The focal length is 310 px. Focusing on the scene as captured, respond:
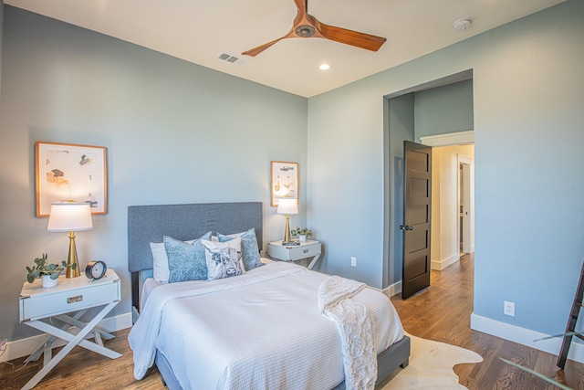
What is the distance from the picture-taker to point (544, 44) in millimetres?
2703

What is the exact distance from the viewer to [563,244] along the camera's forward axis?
2.63m

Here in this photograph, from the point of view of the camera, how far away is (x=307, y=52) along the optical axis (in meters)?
3.40

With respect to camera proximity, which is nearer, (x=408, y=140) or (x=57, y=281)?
(x=57, y=281)

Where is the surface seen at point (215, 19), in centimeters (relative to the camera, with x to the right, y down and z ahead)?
(-69, -158, 280)

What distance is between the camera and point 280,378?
167 centimetres

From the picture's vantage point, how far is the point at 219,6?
2.62m

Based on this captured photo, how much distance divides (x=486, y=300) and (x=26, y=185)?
439cm

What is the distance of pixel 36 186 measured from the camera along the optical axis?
8.87ft

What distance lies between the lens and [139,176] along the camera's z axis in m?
3.26

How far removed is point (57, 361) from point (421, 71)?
4.36 m

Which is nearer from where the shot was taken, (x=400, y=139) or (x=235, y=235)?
(x=235, y=235)

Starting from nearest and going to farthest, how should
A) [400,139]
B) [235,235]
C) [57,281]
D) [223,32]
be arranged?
[57,281] < [223,32] < [235,235] < [400,139]

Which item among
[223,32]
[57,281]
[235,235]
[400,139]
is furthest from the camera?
[400,139]

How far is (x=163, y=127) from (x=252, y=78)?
4.50 feet

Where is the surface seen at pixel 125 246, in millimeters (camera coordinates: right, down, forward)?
(-1698, 521, 3156)

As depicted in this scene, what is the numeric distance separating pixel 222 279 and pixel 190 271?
304 mm

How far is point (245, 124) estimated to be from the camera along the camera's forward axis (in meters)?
4.13

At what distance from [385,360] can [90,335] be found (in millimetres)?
2668

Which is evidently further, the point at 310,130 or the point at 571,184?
the point at 310,130

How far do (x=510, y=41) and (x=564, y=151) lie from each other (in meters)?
1.12

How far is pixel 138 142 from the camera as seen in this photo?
10.7 ft

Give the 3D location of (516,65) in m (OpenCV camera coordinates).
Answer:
(2.07, -1.19, 2.85)
